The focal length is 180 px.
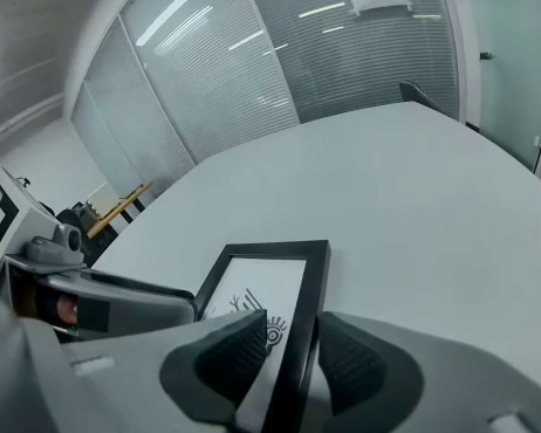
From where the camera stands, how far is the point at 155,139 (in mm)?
1638

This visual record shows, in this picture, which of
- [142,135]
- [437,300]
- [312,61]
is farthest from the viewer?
[142,135]

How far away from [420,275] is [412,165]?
174mm

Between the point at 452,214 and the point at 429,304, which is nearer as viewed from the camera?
the point at 429,304

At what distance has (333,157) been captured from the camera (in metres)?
0.310

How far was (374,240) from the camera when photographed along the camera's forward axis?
14.5 cm

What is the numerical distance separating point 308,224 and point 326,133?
35.0 cm

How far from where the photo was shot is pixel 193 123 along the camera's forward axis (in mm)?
1397

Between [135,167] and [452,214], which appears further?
[135,167]

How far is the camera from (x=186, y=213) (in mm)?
401

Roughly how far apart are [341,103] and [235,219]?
3.693ft

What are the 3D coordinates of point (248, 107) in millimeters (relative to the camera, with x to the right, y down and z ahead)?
(-168, -794, 1181)

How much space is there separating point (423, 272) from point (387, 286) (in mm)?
31

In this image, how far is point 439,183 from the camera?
0.154m

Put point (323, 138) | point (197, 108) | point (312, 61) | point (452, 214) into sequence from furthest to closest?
point (197, 108), point (312, 61), point (323, 138), point (452, 214)

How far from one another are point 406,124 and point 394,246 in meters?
0.354

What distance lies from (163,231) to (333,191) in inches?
14.87

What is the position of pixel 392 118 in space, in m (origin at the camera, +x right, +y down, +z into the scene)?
(0.307, -0.256, 0.361)

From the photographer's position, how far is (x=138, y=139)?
1.706 metres

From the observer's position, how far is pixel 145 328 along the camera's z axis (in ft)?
0.312

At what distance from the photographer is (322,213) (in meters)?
0.204

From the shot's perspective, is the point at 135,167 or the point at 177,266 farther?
the point at 135,167

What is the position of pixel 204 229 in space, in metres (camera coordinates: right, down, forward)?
(-0.114, 0.023, 0.298)
